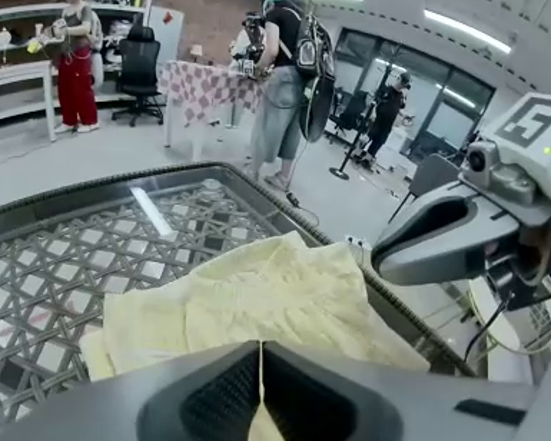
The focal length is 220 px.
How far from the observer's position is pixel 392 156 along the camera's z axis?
4.127m

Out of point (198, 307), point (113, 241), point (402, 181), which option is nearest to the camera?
point (198, 307)

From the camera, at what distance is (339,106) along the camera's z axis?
15.411ft

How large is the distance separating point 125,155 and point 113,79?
188.7 cm

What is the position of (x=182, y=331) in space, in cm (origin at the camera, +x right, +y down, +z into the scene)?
(-6.5, 7.8, 13.2)

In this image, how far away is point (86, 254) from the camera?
0.184 meters

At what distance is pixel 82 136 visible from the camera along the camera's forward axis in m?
1.624

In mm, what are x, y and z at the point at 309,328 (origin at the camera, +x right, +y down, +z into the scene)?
(30, 91, 169)

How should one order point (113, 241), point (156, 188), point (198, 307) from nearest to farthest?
point (198, 307), point (113, 241), point (156, 188)

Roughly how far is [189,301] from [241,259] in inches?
2.75

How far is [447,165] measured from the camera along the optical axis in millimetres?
1538

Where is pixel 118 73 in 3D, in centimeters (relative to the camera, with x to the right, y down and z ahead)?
(-204.5, -204.2, 219.2)

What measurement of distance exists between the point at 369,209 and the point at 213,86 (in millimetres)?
1857

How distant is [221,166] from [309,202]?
154.2cm

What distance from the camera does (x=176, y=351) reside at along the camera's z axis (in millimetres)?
120

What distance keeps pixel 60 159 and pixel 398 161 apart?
5.109 m

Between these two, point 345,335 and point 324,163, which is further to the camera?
point 324,163

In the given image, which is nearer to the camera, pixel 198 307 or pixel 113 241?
pixel 198 307

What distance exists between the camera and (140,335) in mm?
118

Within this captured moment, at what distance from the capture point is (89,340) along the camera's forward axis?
10.0 cm

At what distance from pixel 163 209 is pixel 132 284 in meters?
0.126

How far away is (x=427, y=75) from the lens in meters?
3.667

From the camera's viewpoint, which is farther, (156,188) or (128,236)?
(156,188)
